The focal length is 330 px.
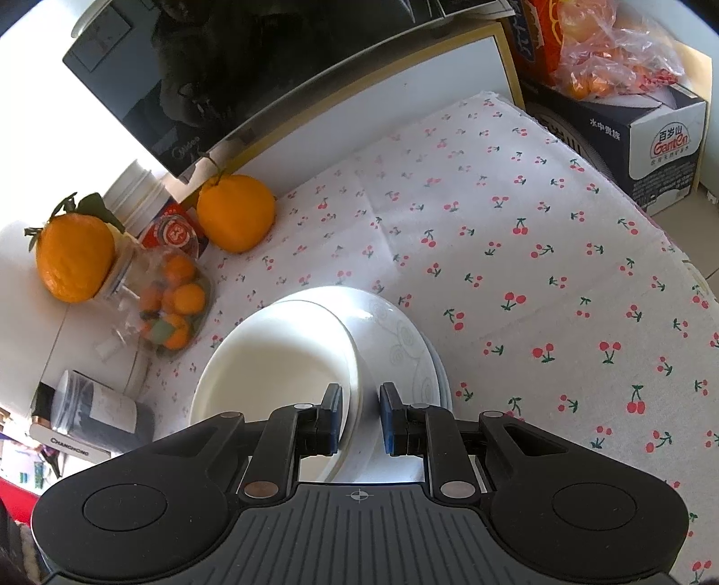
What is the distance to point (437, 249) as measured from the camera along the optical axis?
0.259m

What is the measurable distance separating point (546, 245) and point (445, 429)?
0.623 feet

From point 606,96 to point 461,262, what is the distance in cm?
42.3

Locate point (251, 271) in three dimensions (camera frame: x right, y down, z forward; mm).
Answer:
(-121, -43, 359)

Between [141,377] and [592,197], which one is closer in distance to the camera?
[592,197]

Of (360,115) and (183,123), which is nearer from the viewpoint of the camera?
(183,123)

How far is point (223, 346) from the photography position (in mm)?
173

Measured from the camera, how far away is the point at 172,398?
1.062 feet

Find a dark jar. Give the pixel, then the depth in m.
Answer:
(99, 410), 0.261 m

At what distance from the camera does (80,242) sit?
0.782ft

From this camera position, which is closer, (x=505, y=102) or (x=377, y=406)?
(x=377, y=406)

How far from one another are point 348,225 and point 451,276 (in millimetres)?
130

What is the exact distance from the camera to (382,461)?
12.9cm

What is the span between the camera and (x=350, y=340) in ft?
0.431

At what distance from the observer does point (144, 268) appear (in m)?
0.312

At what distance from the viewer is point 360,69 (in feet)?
1.154

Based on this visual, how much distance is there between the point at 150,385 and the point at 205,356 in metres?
0.123

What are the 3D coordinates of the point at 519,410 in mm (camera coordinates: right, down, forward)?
(91, 58, 172)

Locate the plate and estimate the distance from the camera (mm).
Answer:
(405, 342), 154 mm
